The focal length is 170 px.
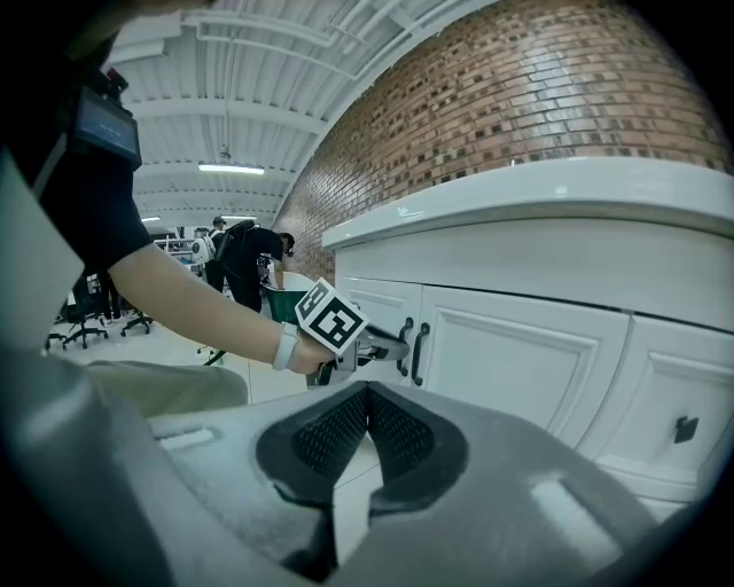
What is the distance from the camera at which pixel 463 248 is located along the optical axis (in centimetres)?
23.0

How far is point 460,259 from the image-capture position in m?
0.236

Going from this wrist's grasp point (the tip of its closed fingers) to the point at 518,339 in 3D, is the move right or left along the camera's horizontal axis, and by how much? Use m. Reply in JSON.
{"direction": "right", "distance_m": 0.195}

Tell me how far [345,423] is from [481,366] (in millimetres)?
223

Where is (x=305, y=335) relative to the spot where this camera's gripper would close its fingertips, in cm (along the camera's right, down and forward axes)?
(-7.6, 0.5, 11.2)

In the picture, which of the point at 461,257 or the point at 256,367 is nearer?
the point at 461,257

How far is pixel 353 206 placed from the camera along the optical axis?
1316mm

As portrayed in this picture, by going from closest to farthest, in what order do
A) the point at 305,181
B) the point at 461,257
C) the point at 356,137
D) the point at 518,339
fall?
the point at 518,339 < the point at 461,257 < the point at 356,137 < the point at 305,181

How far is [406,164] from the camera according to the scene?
2.832 feet

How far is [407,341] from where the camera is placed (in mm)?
319

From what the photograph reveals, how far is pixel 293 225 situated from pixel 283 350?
11.037 feet

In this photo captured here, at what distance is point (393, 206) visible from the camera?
28.1 cm

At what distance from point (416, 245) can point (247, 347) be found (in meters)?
0.310

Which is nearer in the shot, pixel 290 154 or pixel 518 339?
pixel 518 339

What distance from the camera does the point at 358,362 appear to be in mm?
309

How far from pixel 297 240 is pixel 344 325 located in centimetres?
295.6

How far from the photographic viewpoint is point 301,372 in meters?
0.219

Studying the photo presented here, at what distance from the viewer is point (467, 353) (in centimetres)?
22.9

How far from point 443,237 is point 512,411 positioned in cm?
27.5

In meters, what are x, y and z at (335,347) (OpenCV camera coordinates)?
(-0.042, 0.073, 0.215)

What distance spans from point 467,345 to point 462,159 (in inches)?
32.23

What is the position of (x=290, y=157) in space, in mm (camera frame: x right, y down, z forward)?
(-1511, -2618, 2717)

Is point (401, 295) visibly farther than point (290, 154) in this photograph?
No

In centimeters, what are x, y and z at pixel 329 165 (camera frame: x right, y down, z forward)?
(-43.3, -142.2, 167.9)

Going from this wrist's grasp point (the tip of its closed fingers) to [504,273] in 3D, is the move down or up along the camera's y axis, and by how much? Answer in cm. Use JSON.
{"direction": "up", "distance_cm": 7.6}

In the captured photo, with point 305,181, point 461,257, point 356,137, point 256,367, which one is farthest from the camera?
point 305,181

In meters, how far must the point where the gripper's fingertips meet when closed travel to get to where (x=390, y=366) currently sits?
0.292
